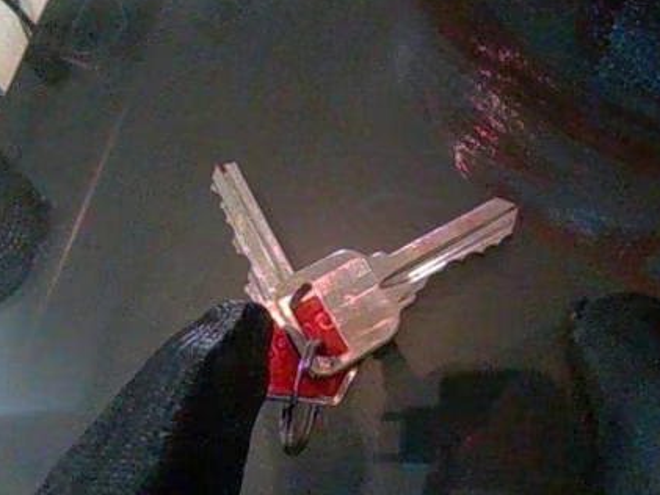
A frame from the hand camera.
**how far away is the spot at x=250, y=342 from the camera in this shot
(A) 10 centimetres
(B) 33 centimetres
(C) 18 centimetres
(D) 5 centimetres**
A

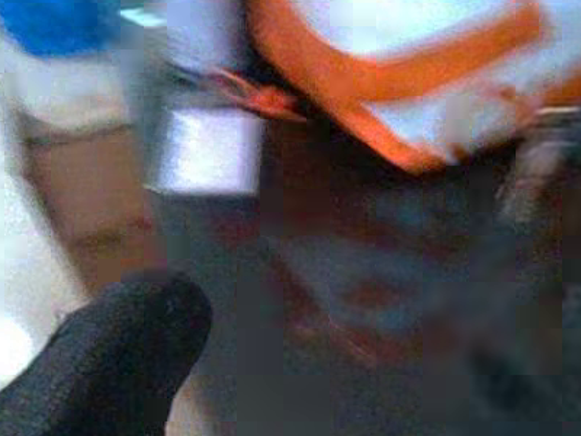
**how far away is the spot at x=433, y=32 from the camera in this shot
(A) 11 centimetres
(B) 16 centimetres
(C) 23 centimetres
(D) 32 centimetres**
D

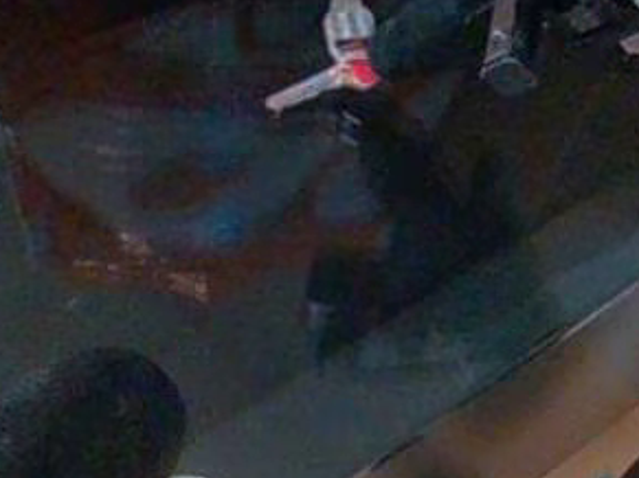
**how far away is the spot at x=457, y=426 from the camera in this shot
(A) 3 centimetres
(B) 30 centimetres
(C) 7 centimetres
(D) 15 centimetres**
B

